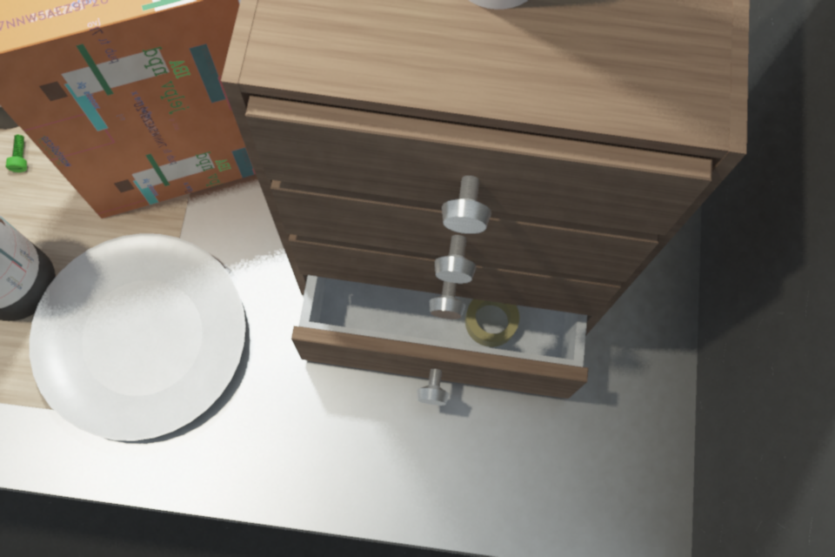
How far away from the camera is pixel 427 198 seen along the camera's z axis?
0.505 metres

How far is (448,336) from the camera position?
76.7 centimetres

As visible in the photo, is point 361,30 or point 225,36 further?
point 225,36

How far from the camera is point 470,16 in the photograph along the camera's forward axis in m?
0.445

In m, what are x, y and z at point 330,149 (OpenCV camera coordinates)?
(-0.048, -0.071, 0.459)

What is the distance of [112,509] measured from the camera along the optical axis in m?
1.444

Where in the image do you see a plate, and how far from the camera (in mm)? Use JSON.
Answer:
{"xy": [136, 337], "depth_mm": 766}

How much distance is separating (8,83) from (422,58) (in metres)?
0.323

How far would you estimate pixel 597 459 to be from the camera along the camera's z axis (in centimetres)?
74.7

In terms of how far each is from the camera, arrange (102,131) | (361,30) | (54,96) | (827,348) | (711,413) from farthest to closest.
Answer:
1. (711,413)
2. (102,131)
3. (54,96)
4. (827,348)
5. (361,30)

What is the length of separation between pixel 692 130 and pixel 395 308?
0.397 meters

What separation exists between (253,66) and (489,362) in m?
0.338

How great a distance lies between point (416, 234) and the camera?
0.564 metres

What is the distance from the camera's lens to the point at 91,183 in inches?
29.09

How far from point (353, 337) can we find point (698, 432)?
1.065 feet

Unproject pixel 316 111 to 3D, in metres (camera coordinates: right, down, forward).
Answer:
(-0.053, -0.088, 0.437)

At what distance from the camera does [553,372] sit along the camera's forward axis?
67.9 cm

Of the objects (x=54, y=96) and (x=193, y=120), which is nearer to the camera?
(x=54, y=96)
